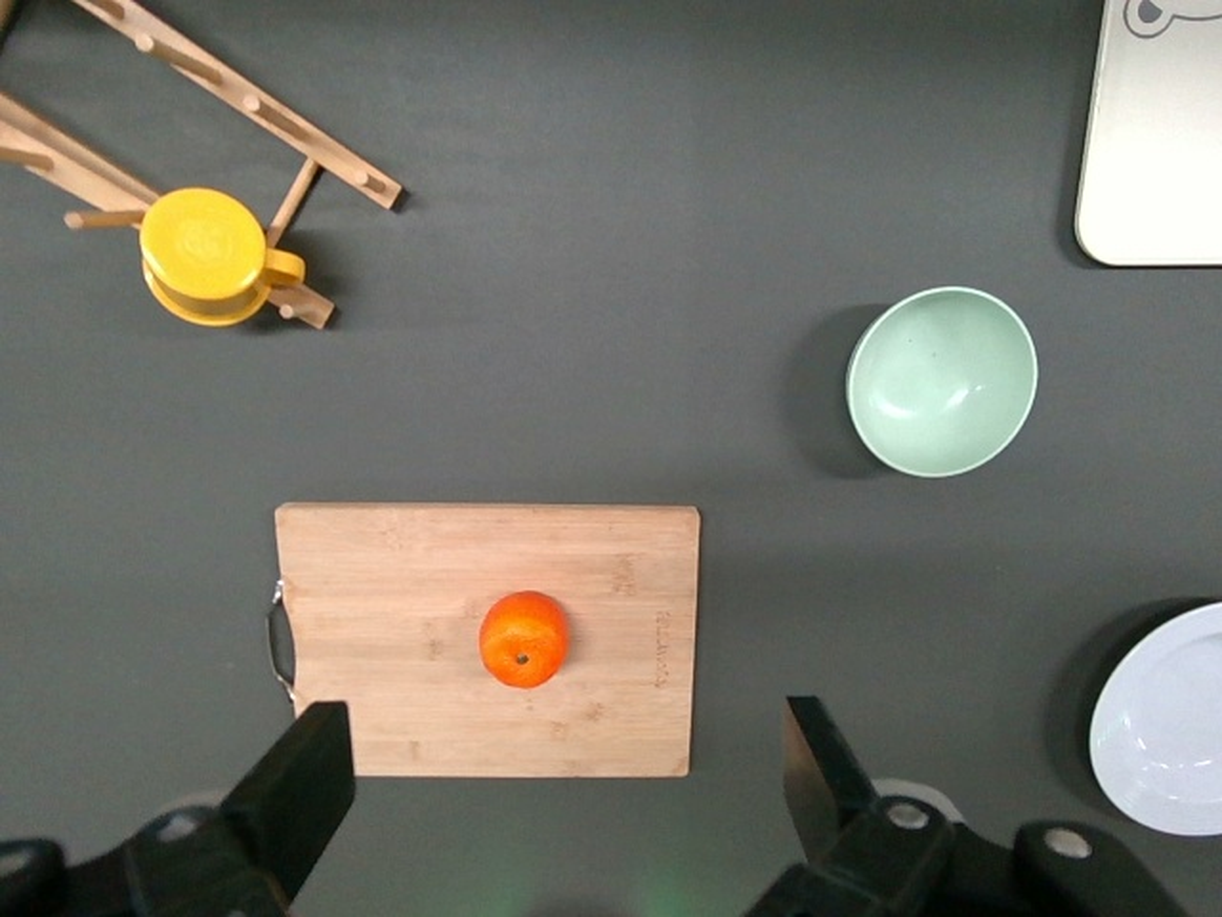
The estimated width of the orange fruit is 6.5 centimeters.
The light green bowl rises 4.9 centimeters from the tabletop.
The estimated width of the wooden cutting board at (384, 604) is 32.5 centimeters.
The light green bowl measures 13.3 centimeters across.
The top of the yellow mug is 11.4 centimeters above the tabletop.
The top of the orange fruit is 6.7 centimeters above the tabletop.
